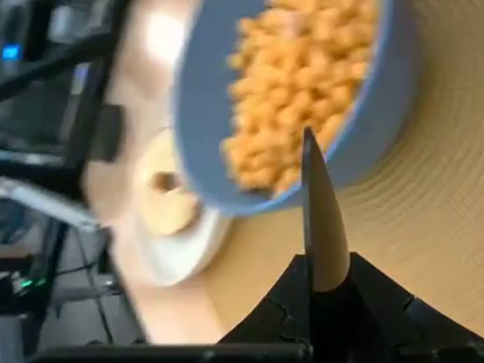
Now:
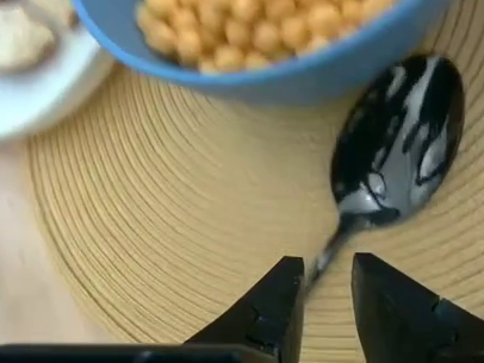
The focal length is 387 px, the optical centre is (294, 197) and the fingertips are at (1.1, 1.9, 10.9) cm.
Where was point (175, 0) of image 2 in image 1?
[246, 154]
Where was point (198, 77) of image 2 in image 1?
[273, 199]
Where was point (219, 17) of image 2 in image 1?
[275, 152]
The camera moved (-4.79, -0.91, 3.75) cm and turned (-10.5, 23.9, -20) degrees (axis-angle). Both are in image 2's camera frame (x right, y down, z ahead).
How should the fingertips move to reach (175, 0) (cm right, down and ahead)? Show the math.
Match in image 1: (246, 154)
Lens distortion: small
Without the rotation = (246, 154) rotated by (10.5, -23.9, 20) degrees = (95, 19)
Shift in x = 95 - 175 = -80 px
Pixels from centre = 95 - 294 = -199 px
Depth = (focal length * move right - pixels from centre * move ahead) / shift = (387 * (-4.79) - (-199) * 3.75) / (-80) = (-1853.73 - (-746.25)) / (-80) = -1107.48 / (-80) = 13.8 cm
Right of the camera = (x - centre x) * depth / focal length = (175 - 294) * 13.8 / 387 = -4.2 cm
Down from the camera = (y - centre y) * depth / focal length = (0 - 197) * 13.8 / 387 = -7.0 cm
Offset = (right, down, depth) - fingertips = (-4.2, -7.0, 13.8) - (1.1, 1.9, 10.9) = (-5.3, -8.9, 2.9) cm
Between the fingers? no
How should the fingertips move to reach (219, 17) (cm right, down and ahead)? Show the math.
Match in image 1: (275, 152)
Lens distortion: small
Without the rotation = (275, 152) rotated by (10.5, -23.9, 20) degrees = (132, 33)
Shift in x = 132 - 219 = -87 px
Pixels from centre = 132 - 294 = -162 px
Depth = (focal length * move right - pixels from centre * move ahead) / shift = (387 * (-4.79) - (-162) * 3.75) / (-87) = (-1853.73 - (-607.5)) / (-87) = -1246.23 / (-87) = 14.3 cm
Right of the camera = (x - centre x) * depth / focal length = (219 - 294) * 14.3 / 387 = -2.8 cm
Down from the camera = (y - centre y) * depth / focal length = (17 - 197) * 14.3 / 387 = -6.7 cm
Offset = (right, down, depth) - fingertips = (-2.8, -6.7, 14.3) - (1.1, 1.9, 10.9) = (-3.9, -8.6, 3.4) cm
Between the fingers? no
